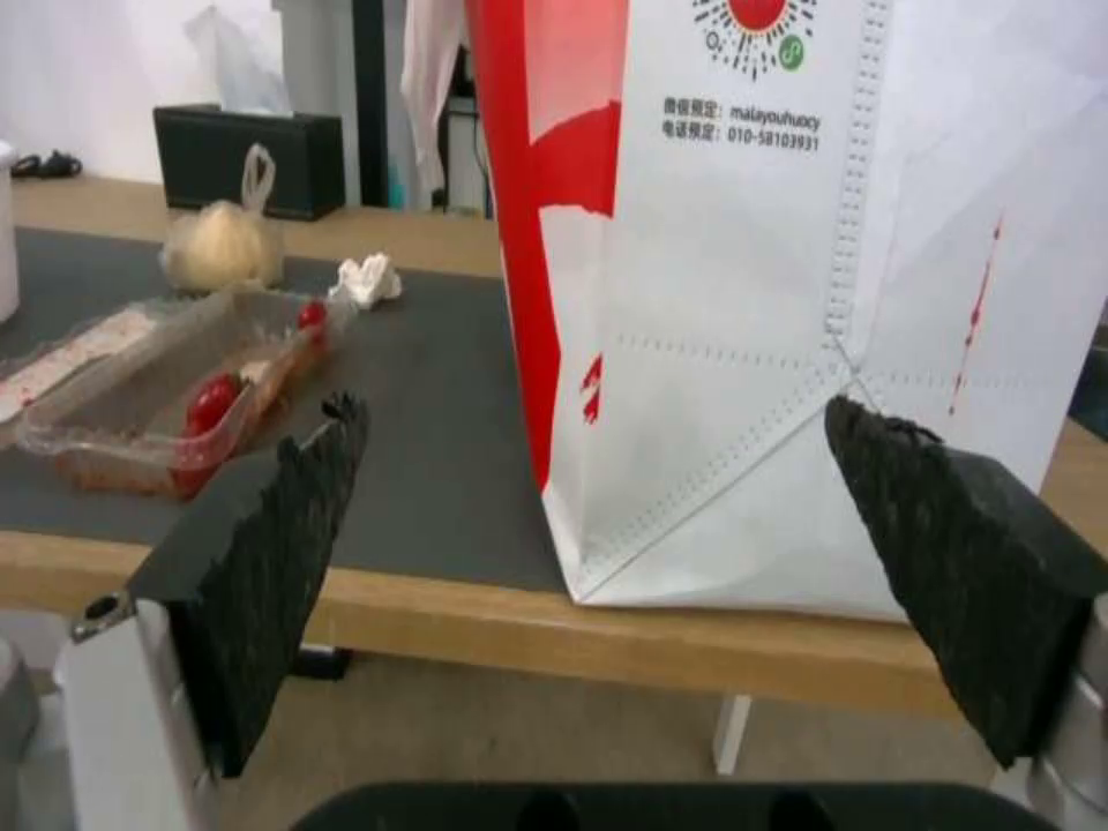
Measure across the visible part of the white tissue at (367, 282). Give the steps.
True size ≈ 6.1 cm
Edge pixels: (329, 290), (398, 276)
Size in the image = √((398 − 329)² + (290 − 276)²) = 70 px
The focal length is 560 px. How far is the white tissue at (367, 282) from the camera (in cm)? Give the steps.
Depth = focal length × true size ÷ size in the image = 560 × 6.1 ÷ 70 = 48.8 cm
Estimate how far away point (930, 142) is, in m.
0.194
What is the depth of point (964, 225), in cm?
19.9
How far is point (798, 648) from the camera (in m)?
0.246
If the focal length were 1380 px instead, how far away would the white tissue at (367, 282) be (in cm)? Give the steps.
Depth = focal length × true size ÷ size in the image = 1380 × 6.1 ÷ 70 = 120.3 cm
